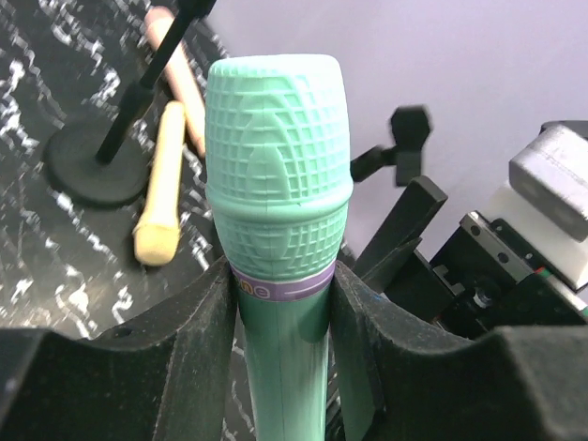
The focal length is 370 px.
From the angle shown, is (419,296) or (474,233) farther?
(419,296)

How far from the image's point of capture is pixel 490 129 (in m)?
0.507

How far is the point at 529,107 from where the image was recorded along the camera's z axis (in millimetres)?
474

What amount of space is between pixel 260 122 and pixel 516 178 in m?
0.141

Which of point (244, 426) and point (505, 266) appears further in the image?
point (244, 426)

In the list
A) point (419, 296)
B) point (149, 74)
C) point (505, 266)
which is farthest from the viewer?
point (149, 74)

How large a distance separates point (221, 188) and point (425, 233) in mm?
560

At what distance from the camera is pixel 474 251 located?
0.209 metres

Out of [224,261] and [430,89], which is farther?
[430,89]

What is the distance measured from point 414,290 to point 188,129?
40.0 cm

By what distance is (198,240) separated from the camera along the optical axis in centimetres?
46.7

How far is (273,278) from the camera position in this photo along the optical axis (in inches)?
4.36

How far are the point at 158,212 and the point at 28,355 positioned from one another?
1.281 ft

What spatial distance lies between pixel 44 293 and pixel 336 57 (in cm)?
51.6

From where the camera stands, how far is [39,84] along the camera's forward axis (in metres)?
0.413

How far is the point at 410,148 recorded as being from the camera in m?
0.339

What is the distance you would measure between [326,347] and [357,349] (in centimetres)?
6.9

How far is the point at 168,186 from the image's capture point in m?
0.430

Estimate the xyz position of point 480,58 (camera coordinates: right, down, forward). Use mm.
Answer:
(247, -214, 487)

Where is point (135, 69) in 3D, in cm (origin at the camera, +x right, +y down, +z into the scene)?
(-22.5, -21.3, 51.4)

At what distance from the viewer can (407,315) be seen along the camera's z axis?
0.089m

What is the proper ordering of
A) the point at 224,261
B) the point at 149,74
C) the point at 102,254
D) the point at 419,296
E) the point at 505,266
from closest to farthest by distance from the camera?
the point at 224,261 < the point at 505,266 < the point at 419,296 < the point at 149,74 < the point at 102,254

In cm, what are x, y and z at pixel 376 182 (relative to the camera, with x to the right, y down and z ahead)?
(14.0, -6.4, 62.7)
